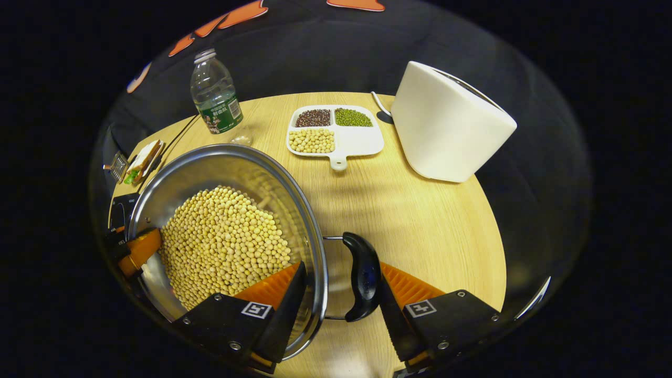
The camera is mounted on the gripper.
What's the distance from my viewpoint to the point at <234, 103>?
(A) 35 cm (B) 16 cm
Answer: B
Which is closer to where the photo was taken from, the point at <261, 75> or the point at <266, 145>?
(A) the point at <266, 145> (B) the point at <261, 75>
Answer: A
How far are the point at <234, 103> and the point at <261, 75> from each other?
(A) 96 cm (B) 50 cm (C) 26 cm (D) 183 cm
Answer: C
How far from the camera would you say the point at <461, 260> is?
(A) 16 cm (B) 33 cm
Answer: A
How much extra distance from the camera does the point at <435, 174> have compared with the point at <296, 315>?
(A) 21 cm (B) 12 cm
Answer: B
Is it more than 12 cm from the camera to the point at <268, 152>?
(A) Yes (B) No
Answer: A
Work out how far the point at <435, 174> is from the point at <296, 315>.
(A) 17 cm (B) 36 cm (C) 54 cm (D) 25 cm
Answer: D
